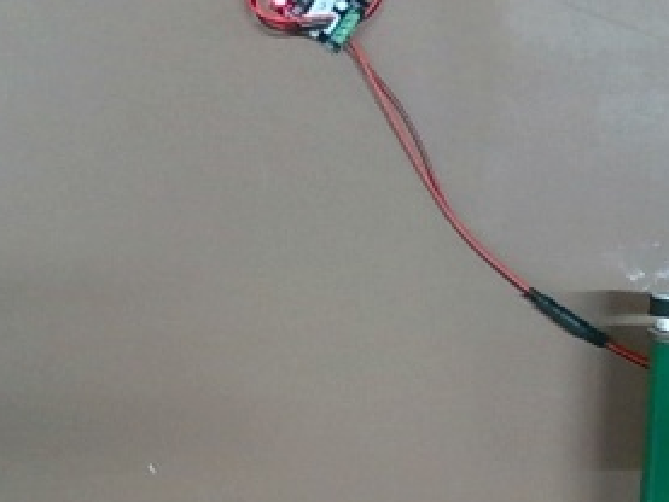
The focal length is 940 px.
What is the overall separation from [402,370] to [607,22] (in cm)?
24.8

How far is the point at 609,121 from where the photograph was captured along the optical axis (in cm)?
57.7

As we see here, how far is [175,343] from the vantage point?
59.2 centimetres

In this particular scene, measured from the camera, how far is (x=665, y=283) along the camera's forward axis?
1.931ft

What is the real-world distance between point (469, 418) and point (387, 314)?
3.41 inches

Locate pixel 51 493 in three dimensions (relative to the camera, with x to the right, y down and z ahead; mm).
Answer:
(-183, 158, 603)

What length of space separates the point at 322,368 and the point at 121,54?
229 mm

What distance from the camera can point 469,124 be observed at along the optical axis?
0.576 meters

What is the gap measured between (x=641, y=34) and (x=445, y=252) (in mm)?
177

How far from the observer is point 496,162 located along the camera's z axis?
0.579 metres

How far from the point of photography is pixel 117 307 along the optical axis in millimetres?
589

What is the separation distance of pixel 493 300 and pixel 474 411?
73mm

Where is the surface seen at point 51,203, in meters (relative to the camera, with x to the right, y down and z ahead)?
(-0.174, -0.029, 0.581)

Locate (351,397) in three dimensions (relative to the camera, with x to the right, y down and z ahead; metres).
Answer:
(0.011, 0.094, 0.597)

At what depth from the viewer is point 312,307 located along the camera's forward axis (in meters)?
0.590

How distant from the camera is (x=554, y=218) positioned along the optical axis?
583 mm

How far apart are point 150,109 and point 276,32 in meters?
0.090

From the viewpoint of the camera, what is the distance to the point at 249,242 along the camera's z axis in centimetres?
58.4
